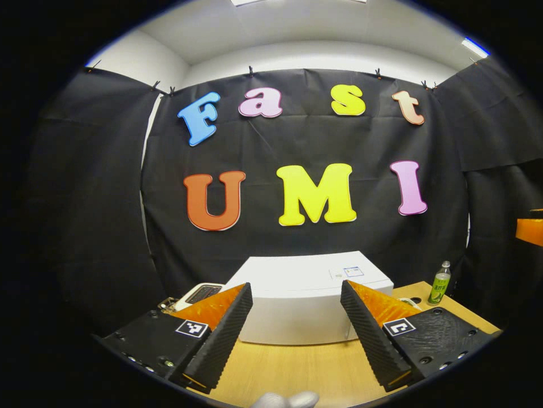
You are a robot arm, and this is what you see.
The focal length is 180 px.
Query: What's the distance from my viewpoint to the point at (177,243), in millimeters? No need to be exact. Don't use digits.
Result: seven hundred fifty-one millimetres
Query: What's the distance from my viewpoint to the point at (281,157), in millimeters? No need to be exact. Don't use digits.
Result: seven hundred sixty-six millimetres
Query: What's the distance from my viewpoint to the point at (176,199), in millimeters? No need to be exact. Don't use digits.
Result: seven hundred sixty-seven millimetres
